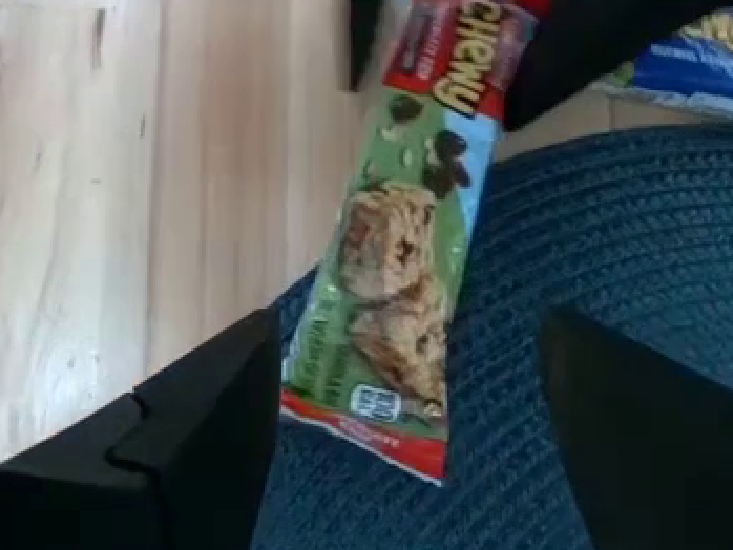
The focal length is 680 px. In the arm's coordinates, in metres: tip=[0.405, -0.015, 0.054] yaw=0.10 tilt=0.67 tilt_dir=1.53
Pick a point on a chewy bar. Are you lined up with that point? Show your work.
Chewy bar: at (364, 364)
Going straight down, the gripper lands at: (383, 367)
Gap right in the image ≈ -0.005 m
Gap up in the image ≈ 0.000 m
Image right, in the arm's axes = (cos(yaw), sin(yaw)) = (cos(0.10), sin(0.10)) = (0.995, 0.100)
Image up, in the arm's axes = (-sin(yaw), cos(yaw)) = (-0.100, 0.995)
Move = gap right · image right + gap up · image up = -0.005 · (0.995, 0.100) + 0.000 · (-0.100, 0.995) = (-0.005, -0.001) m
New position = tip + move = (0.405, -0.015) + (-0.005, -0.001) = (0.400, -0.016) m
Distance to move = √((-0.005)² + (-0.001)²) = 0.005 m
Lined up (within 0.02 m)? 0.005 < 0.02, so yes
